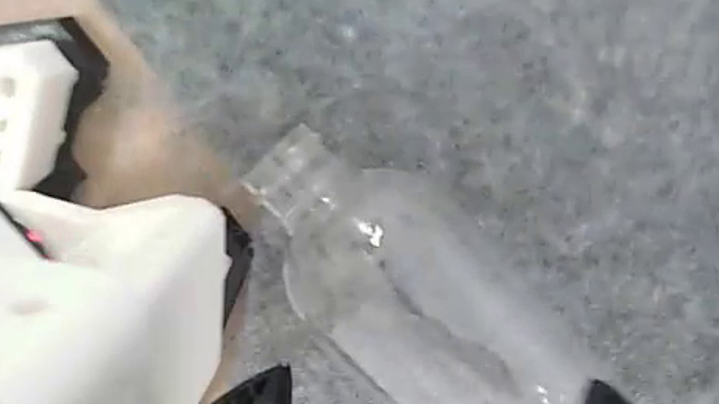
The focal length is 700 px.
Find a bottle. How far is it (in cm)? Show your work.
Pixel: (390, 272)
Opposite edges: (380, 387), (508, 266)
Span in pixels = √((508 - 380)² + (387 - 266)²) = 176 px
Real span ≈ 4.8 cm
Depth = focal length · real span / span in pixels = 700 · 4.8 / 176 = 19.1 cm
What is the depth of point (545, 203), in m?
0.166
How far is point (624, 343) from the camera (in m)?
0.178
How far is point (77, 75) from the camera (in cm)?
16.2
